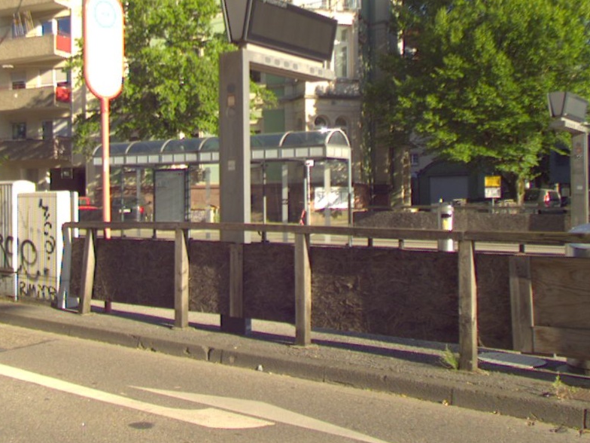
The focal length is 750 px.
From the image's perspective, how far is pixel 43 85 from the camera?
40.5m

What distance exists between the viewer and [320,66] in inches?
323

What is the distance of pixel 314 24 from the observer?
7.95m

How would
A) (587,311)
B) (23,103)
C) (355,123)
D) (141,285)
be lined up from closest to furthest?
(587,311)
(141,285)
(355,123)
(23,103)

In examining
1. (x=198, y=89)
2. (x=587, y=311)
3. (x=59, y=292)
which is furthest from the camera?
(x=198, y=89)

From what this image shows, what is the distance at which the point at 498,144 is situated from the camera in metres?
34.4

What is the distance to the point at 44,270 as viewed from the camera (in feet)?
28.1

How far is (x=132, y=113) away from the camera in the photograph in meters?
31.4

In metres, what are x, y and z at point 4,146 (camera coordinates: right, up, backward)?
(-16.05, 3.98, -39.61)

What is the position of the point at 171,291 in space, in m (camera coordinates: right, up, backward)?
(-1.25, -0.69, -7.47)

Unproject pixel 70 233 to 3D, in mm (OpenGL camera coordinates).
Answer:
(-2639, -146, -8549)

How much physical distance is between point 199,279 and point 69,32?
3597 cm

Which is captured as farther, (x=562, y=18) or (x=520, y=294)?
(x=562, y=18)

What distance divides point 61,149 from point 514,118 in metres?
22.6

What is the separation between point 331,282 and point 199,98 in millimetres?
23980

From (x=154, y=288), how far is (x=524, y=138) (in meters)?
27.0

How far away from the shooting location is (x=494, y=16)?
2966 centimetres

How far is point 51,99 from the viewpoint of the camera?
126 feet

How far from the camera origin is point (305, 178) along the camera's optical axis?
20.4 meters

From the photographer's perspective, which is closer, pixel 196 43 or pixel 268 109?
pixel 268 109

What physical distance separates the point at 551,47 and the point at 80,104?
23385 mm

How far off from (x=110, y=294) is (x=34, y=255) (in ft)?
4.22

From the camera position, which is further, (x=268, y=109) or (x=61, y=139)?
(x=61, y=139)
